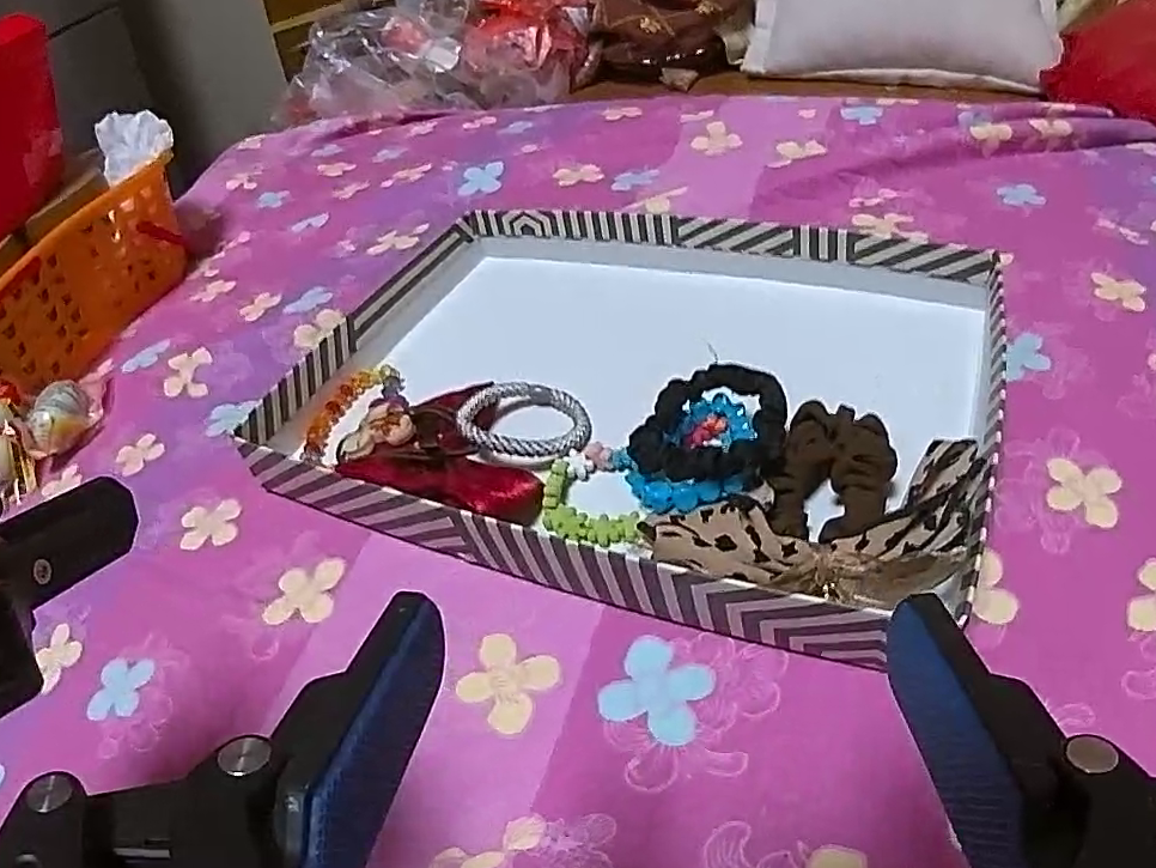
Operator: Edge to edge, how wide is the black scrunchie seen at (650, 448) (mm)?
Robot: It's about 57 mm across.
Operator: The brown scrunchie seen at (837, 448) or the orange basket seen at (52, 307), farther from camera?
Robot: I'd go with the orange basket.
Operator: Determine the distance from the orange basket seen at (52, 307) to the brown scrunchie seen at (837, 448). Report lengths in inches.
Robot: About 23.3 in, straight-line.
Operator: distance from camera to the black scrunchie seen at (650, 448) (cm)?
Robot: About 28.4 cm.
